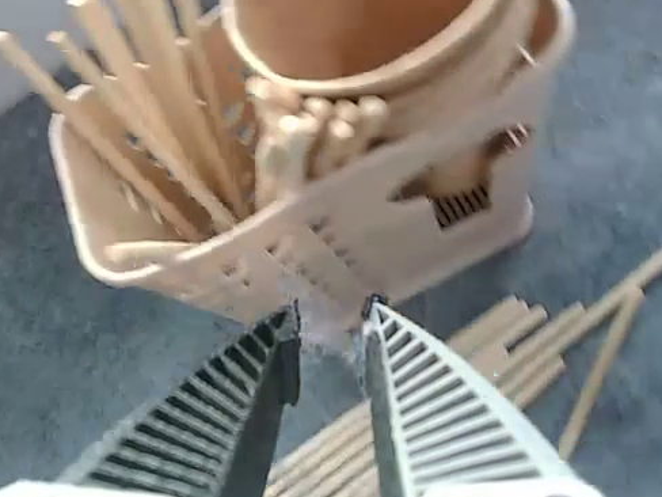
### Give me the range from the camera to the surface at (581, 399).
0.272 meters

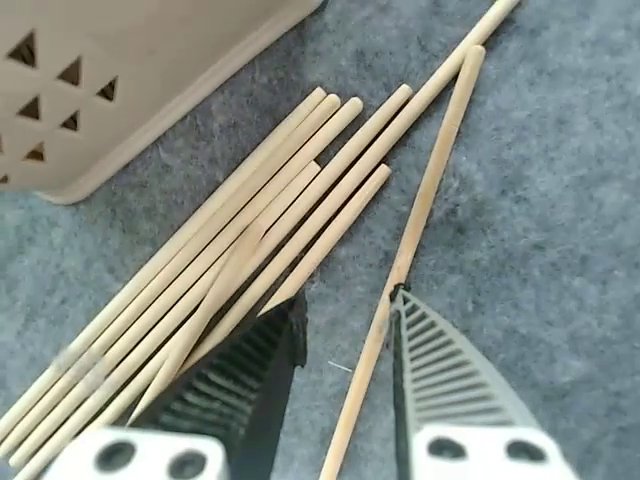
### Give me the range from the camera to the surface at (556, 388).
0.144 meters

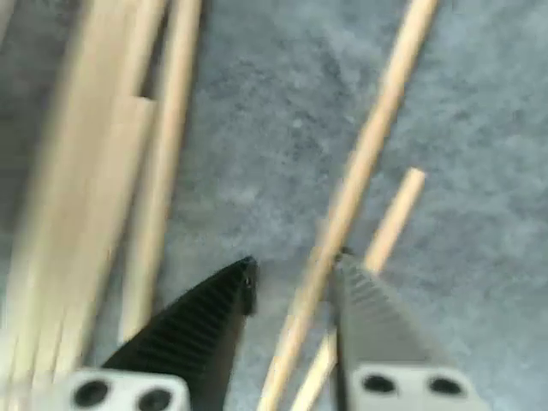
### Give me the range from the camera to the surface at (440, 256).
0.118 meters

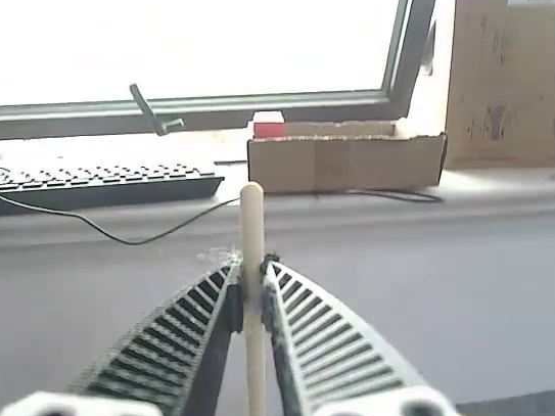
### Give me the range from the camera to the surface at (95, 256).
0.438 meters

